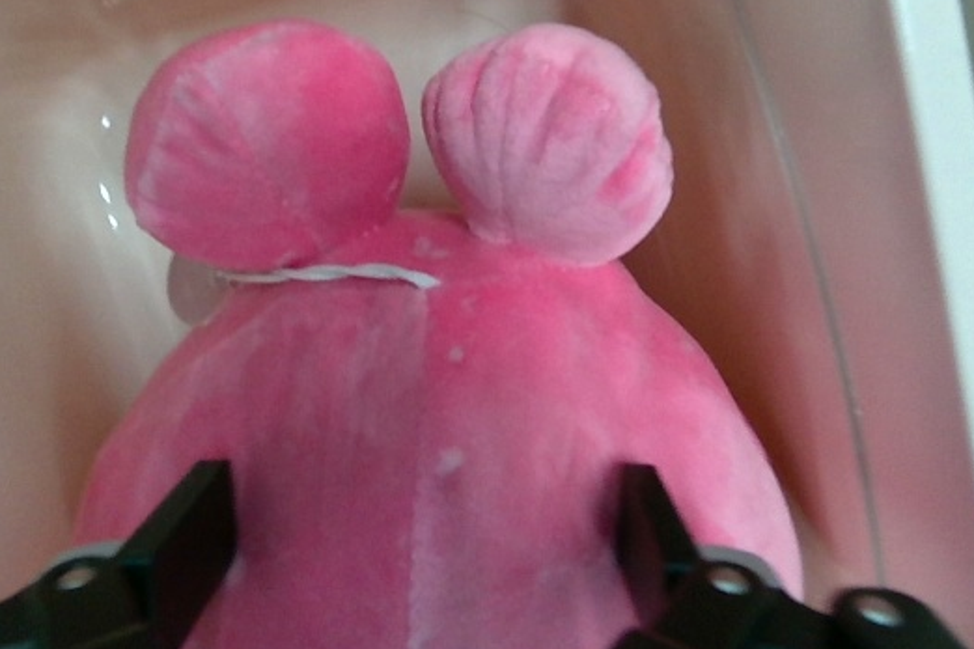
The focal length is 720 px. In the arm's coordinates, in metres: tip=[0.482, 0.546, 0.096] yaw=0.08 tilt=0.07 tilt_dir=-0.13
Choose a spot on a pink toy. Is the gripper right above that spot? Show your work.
Pink toy: pixel (428, 422)
Going straight down, the gripper lands at: (432, 487)
Gap right in the image ≈ -0.001 m
Gap up in the image ≈ 0.019 m
Image right, in the arm's axes = (cos(yaw), sin(yaw)) = (cos(0.08), sin(0.08)) = (0.997, 0.080)
Image up, in the arm's axes = (-sin(yaw), cos(yaw)) = (-0.080, 0.997)
Move = gap right × image right + gap up × image up = -0.001 × (0.997, 0.080) + 0.019 × (-0.080, 0.997) = (-0.003, 0.019) m
New position = tip + move = (0.482, 0.546) + (-0.003, 0.019) = (0.479, 0.565) m
Length of the move = √((-0.003)² + 0.019²) = 0.019 m
Lined up (within 0.02 m)? 0.019 < 0.02, so yes
